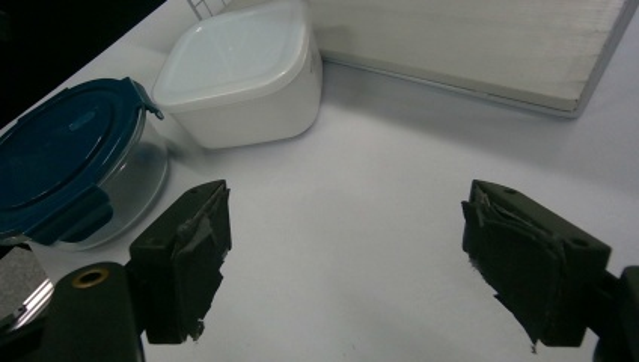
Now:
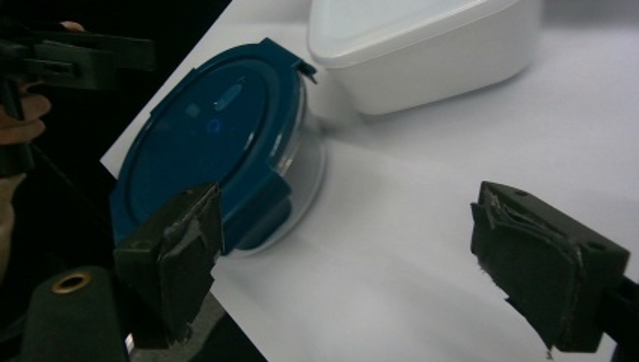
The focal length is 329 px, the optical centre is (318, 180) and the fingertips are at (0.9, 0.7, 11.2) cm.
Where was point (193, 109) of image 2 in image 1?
[51, 126]
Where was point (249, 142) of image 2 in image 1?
[88, 156]
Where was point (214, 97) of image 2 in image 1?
[72, 119]
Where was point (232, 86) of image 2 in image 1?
[88, 112]
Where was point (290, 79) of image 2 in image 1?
[129, 115]
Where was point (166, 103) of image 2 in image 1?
[29, 118]
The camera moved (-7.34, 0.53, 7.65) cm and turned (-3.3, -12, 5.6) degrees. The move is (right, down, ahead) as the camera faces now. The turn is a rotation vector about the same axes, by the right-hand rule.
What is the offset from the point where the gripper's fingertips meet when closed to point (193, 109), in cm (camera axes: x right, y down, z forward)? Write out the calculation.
Same point in image 1: (51, 126)
Lens distortion: small
Without the rotation = (51, 126) rotated by (3.3, 12, -5.6) degrees = (144, 135)
Parallax in x = 144 − 193 = -49 px
Pixels from centre = 144 − 318 = -174 px
Depth = (focal length × move right − pixels from centre × move ahead) ÷ parallax = (329 × (-7.34) − (-174) × 7.65) ÷ (-49) = (-2414.86 − (-1331.1)) ÷ (-49) = -1083.76 ÷ (-49) = 22.1 cm
Right of the camera = (x − centre x) × depth ÷ focal length = (193 − 318) × 22.1 ÷ 329 = -8.4 cm
Down from the camera = (y − centre y) × depth ÷ focal length = (109 − 180) × 22.1 ÷ 329 = -4.8 cm
Offset = (right, down, depth) − fingertips = (-8.4, -4.8, 22.1) − (0.9, 0.7, 11.2) = (-9.3, -5.5, 10.9) cm
Is that point where the fingertips would close? no
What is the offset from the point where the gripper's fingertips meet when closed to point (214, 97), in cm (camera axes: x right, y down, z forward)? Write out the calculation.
Same point in image 1: (72, 119)
Lens distortion: small
Without the rotation = (72, 119) rotated by (3.3, 12, -5.6) degrees = (159, 126)
Parallax in x = 159 − 214 = -55 px
Pixels from centre = 159 − 318 = -159 px
Depth = (focal length × move right − pixels from centre × move ahead) ÷ parallax = (329 × (-7.34) − (-159) × 7.65) ÷ (-55) = (-2414.86 − (-1216.35)) ÷ (-55) = -1198.51 ÷ (-55) = 21.8 cm
Right of the camera = (x − centre x) × depth ÷ focal length = (214 − 318) × 21.8 ÷ 329 = -6.9 cm
Down from the camera = (y − centre y) × depth ÷ focal length = (97 − 180) × 21.8 ÷ 329 = -5.5 cm
Offset = (right, down, depth) − fingertips = (-6.9, -5.5, 21.8) − (0.9, 0.7, 11.2) = (-7.8, -6.2, 10.6) cm
Is that point where the fingertips would close? no
